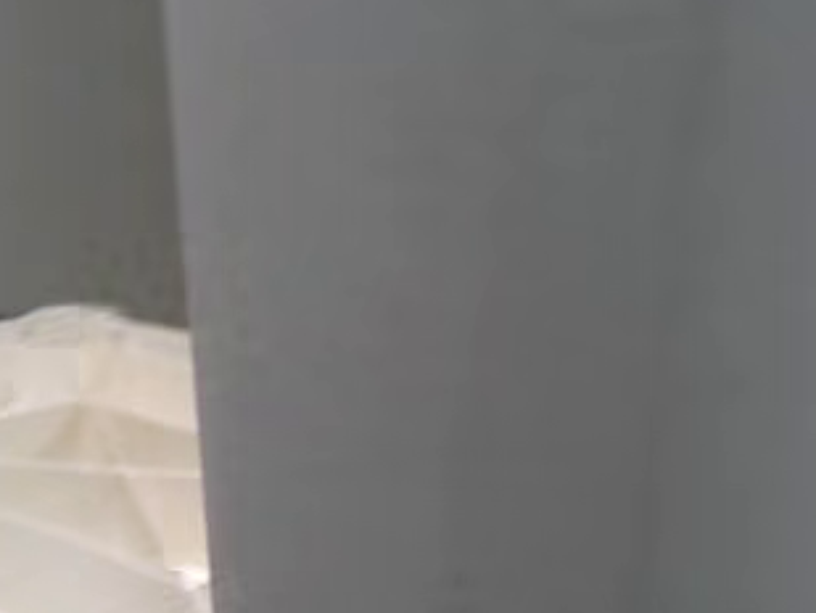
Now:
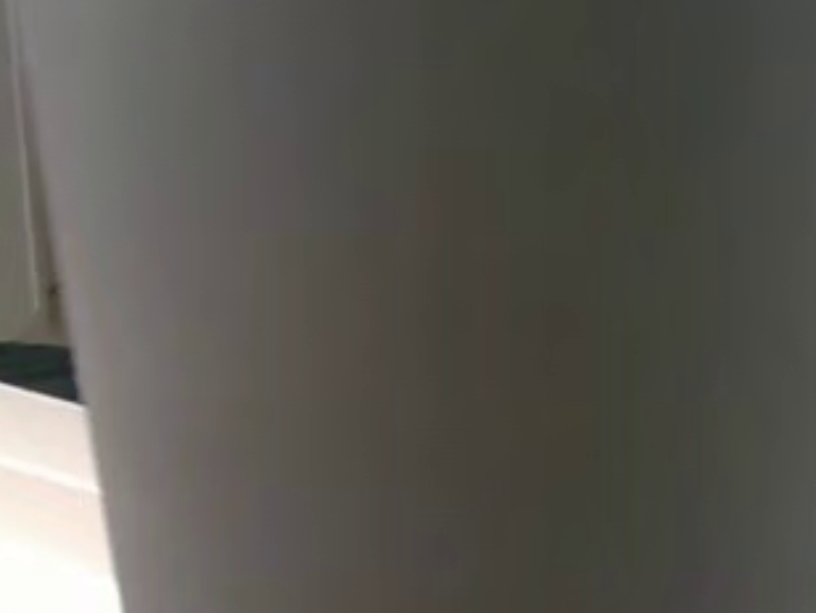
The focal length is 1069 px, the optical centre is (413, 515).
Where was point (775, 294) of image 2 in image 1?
out of view
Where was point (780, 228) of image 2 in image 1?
out of view
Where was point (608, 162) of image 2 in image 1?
out of view
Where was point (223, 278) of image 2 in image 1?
out of view
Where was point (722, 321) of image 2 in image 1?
out of view
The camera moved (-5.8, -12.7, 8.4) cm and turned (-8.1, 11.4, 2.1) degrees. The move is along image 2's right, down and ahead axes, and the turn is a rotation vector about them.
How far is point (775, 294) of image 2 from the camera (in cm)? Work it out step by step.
In image 1: out of view, so can't triangulate
Estimated depth ≈ 4.5 cm
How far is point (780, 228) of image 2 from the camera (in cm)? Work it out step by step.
In image 1: out of view, so can't triangulate
Estimated depth ≈ 4.5 cm
